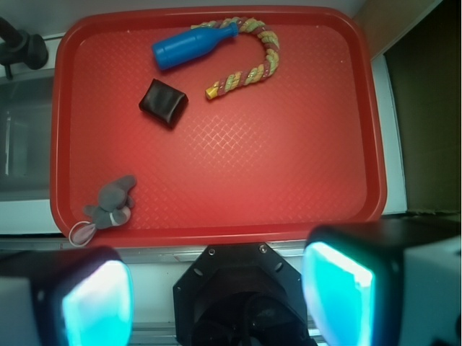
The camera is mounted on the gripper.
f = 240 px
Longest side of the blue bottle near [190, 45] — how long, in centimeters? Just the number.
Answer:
11.1
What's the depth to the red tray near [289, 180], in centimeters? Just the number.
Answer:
29.8
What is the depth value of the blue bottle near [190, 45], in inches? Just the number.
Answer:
11.2
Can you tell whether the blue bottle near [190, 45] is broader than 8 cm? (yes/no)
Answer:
No
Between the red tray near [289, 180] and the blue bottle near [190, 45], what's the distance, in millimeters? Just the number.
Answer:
206
